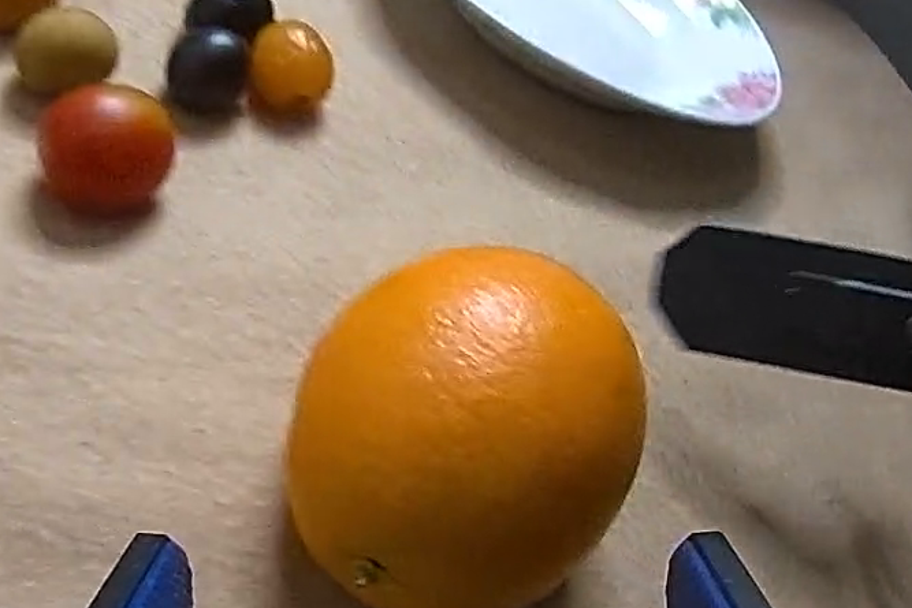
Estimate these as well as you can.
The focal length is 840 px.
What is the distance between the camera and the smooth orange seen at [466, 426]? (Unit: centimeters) Maybe 12.3 cm.
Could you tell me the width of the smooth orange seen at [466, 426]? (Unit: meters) It's about 0.064 m across.
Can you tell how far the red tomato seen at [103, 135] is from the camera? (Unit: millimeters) I'd say 170 mm.
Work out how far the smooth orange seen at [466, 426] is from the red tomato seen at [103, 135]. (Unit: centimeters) I'd say 10.6 cm.
